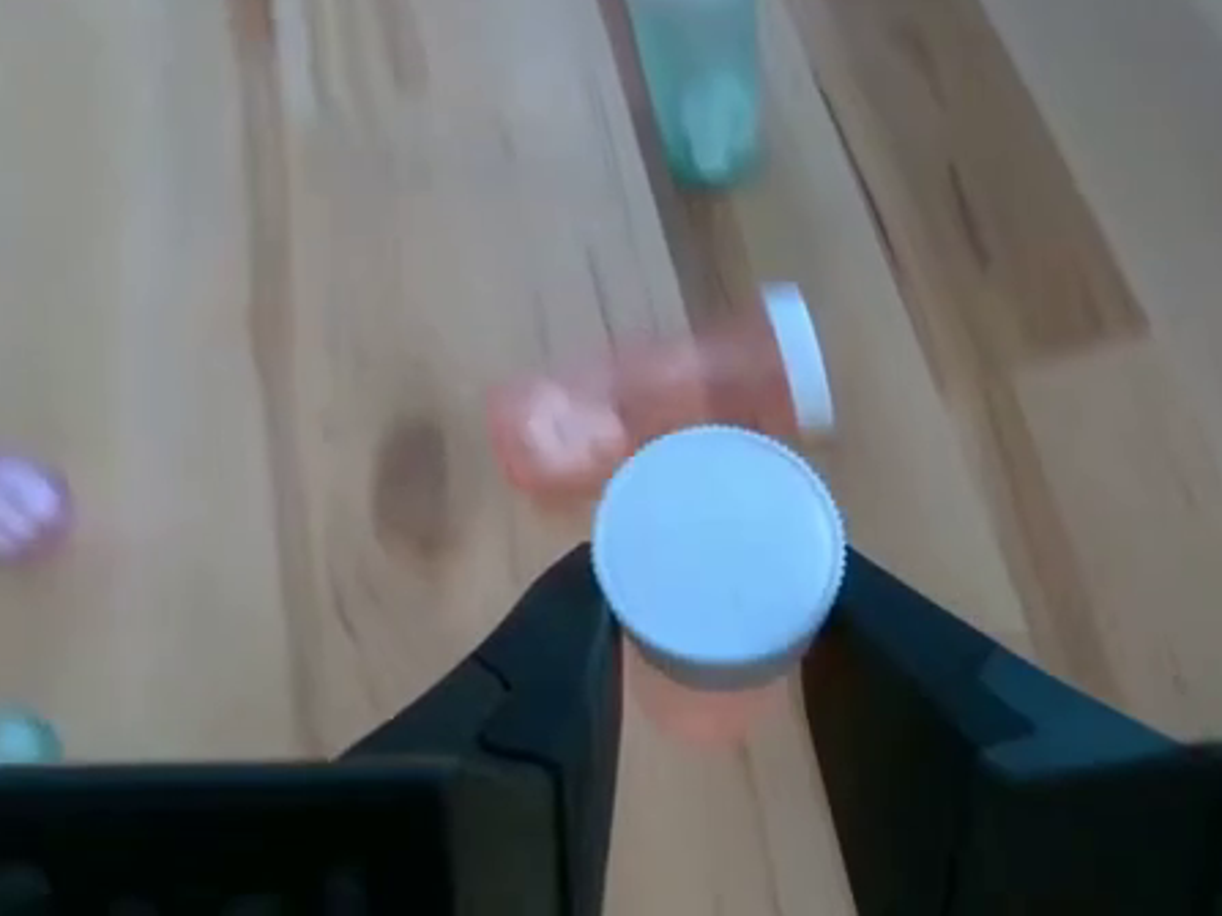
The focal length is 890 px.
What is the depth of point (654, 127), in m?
0.212
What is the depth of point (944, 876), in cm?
6.4
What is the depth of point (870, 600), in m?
0.087
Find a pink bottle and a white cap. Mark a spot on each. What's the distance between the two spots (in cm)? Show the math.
Pink bottle: pixel (736, 373), depth ≈ 18.4 cm
White cap: pixel (717, 523), depth ≈ 9.1 cm
Gap in the image plane ≈ 2.5 cm
Depth gap = 18.4 − 9.1 = 9.3 cm
Distance = √(gap in the image plane² + depth gap²) = √(2.5² + 9.3²) = 9.6 cm
